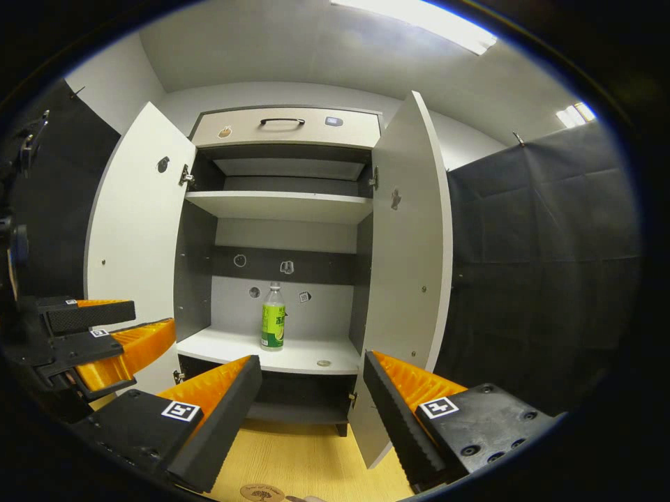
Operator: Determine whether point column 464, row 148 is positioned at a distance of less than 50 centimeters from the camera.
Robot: no
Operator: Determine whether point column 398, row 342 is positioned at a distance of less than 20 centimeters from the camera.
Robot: yes
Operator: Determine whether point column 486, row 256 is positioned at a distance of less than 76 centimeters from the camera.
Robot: yes
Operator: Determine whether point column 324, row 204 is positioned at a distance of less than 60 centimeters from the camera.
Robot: yes
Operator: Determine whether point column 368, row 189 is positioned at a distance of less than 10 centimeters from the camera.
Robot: no
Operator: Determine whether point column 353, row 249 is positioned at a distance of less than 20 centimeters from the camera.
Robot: no
